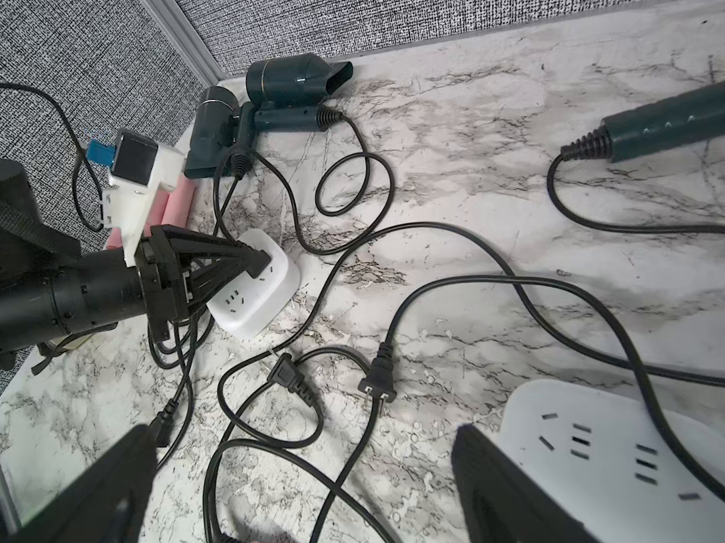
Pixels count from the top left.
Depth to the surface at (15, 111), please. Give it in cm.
45.6 cm
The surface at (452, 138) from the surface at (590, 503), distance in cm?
30.6 cm
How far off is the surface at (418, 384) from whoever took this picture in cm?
27.8 cm
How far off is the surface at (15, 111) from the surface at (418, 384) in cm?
71.0 cm
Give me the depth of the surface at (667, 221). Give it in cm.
27.7 cm
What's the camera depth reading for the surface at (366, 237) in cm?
35.4 cm
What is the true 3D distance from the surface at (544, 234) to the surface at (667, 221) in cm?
7.2 cm
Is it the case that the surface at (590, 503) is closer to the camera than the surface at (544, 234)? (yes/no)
Yes
